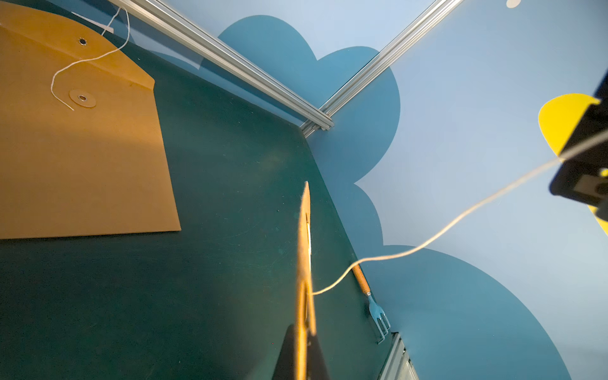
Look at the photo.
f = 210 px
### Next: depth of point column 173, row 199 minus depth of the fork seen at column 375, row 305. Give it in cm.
about -28.4 centimeters

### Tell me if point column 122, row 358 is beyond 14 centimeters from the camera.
yes

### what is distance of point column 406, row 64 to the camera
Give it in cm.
about 60.2 centimeters

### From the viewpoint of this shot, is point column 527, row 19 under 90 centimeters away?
yes

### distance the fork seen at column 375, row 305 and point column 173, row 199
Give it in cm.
about 53.9 centimeters

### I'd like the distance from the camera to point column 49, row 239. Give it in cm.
about 19.1 centimeters

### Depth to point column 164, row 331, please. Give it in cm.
about 22.7 centimeters

